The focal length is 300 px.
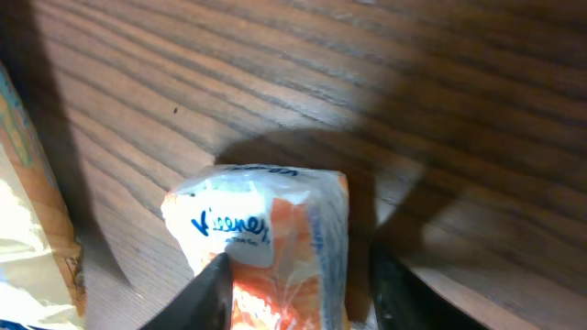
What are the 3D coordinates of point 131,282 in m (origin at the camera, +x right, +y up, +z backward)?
(-0.091, -0.068, -0.169)

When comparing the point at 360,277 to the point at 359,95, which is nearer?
the point at 359,95

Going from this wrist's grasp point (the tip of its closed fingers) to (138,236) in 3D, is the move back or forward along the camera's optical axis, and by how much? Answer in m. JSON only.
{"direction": "forward", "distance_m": 0.055}

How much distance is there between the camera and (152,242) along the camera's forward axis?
0.146 meters

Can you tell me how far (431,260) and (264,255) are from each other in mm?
51

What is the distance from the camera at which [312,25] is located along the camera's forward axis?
3.17 inches

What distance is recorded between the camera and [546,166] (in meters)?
0.070

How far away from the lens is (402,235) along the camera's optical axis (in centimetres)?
9.2

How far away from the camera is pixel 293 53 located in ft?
0.280

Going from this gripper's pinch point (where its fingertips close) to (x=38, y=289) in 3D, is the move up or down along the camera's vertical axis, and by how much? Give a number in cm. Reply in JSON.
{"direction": "down", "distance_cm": 2.7}

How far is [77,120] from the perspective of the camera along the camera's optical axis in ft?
0.448

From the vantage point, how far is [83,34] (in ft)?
0.380

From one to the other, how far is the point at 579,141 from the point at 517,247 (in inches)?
1.21

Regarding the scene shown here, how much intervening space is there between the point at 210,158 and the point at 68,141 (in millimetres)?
87

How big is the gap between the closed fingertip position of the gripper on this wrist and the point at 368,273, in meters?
0.028

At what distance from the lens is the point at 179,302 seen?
65mm

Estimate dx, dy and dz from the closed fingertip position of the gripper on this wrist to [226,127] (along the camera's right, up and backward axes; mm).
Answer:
(-22, 47, -9)

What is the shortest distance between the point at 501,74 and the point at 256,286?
0.084 m

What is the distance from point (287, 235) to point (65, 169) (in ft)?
0.463

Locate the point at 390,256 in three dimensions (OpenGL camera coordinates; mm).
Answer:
(28, -26, -83)

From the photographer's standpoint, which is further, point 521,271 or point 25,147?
point 25,147

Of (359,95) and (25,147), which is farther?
(25,147)

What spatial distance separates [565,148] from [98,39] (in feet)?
0.496

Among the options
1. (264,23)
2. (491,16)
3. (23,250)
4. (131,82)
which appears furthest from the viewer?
(23,250)

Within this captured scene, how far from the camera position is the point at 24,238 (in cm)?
13.7

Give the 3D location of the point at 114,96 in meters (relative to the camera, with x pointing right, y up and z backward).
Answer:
(-0.072, 0.027, -0.121)

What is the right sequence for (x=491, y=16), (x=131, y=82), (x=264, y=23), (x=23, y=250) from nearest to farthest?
1. (x=491, y=16)
2. (x=264, y=23)
3. (x=131, y=82)
4. (x=23, y=250)
